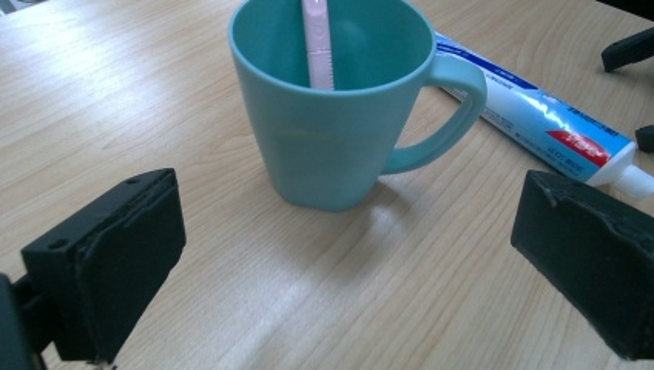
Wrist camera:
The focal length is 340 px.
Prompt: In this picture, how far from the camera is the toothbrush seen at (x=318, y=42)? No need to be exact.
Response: About 166 mm.

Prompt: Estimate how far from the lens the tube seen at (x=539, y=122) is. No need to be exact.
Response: About 223 mm.

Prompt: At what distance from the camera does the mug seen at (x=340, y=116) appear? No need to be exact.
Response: About 127 mm.

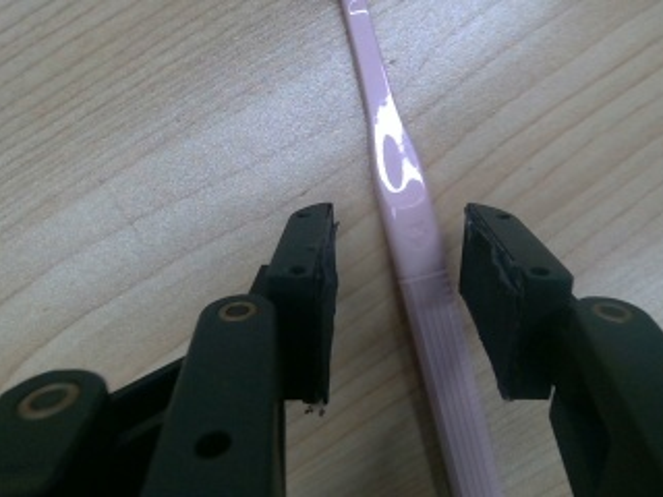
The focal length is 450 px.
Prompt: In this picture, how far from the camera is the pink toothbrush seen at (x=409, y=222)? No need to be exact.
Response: About 111 mm.

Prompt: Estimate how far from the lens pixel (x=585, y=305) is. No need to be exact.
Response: About 69 mm.

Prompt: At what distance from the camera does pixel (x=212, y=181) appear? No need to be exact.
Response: About 113 mm.

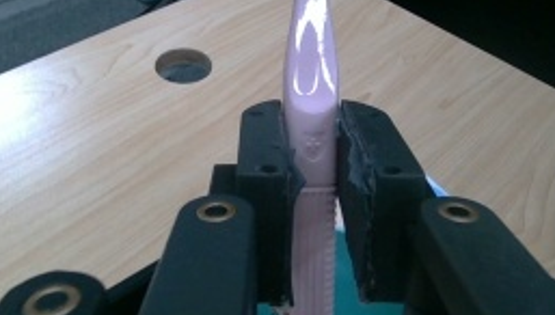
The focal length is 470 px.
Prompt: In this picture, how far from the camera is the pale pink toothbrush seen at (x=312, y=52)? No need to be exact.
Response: About 95 mm.

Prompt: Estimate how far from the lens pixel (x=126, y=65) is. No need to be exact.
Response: About 398 mm.

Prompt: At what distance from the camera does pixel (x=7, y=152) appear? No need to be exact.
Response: About 325 mm.

